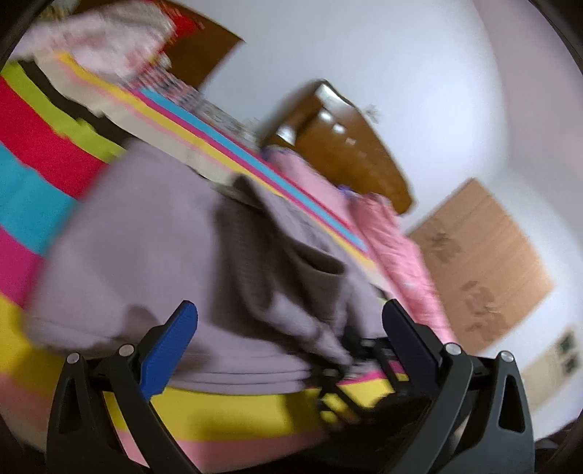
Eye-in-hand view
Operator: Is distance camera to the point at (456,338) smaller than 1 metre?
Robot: Nope
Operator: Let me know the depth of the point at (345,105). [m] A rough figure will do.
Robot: 1.4 metres
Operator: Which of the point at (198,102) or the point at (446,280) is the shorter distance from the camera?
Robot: The point at (198,102)
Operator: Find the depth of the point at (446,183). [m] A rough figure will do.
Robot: 2.4 metres
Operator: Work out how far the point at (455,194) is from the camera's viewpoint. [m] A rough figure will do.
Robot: 2.5 metres
